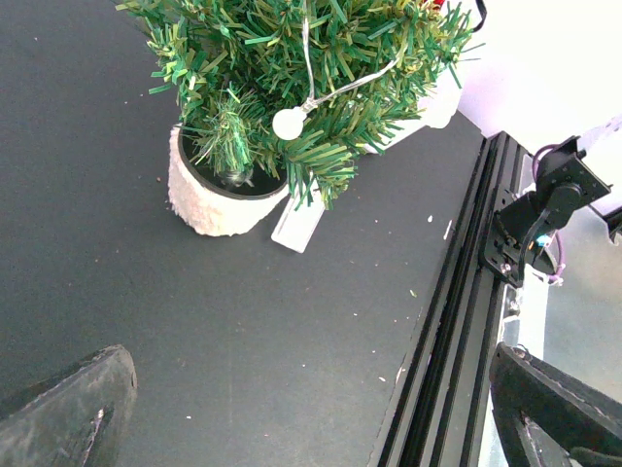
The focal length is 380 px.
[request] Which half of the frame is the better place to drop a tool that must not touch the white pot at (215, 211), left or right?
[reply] Right
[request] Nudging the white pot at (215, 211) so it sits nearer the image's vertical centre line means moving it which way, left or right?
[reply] Right
